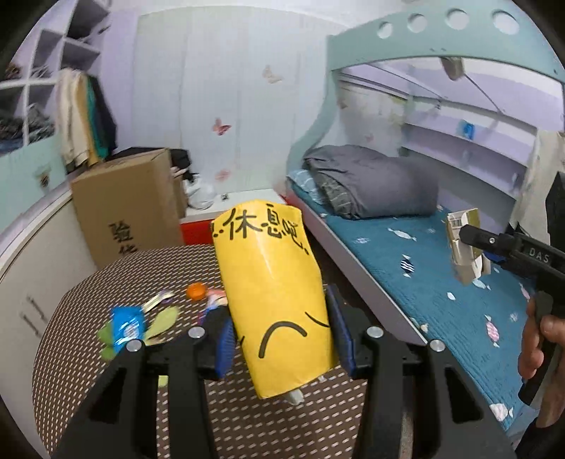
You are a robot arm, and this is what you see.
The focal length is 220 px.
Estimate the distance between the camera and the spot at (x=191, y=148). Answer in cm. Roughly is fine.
approx. 131 centimetres
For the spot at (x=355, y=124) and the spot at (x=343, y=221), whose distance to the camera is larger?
the spot at (x=355, y=124)
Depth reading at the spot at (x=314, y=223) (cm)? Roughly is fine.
approx. 131 centimetres
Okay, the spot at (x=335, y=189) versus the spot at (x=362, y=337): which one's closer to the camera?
the spot at (x=362, y=337)
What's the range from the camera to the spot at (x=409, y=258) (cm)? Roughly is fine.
approx. 88 centimetres
